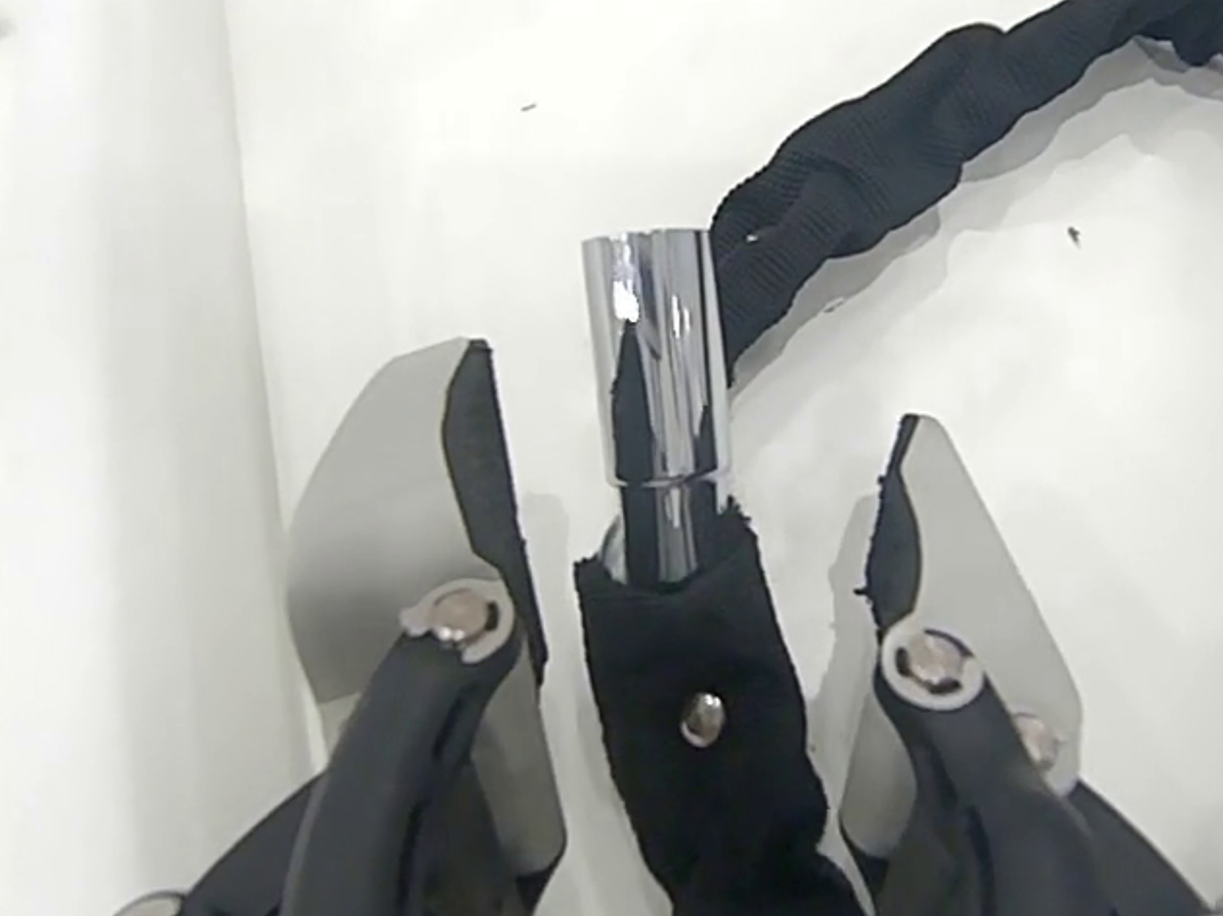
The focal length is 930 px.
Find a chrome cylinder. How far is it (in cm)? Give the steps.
Location: (653, 377)
Edges: (650, 230), (676, 582)
Size in pixels = √((676 - 650)² + (582 - 230)²) = 353 px
Actual size ≈ 4.6 cm
Distance = focal length × actual size / size in pixels = 930 × 4.6 / 353 = 12.1 cm
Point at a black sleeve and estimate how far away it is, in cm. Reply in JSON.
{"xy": [709, 753], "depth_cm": 11.8}
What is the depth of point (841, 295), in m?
0.174
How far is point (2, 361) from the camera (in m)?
0.143
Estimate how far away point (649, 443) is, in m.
0.121
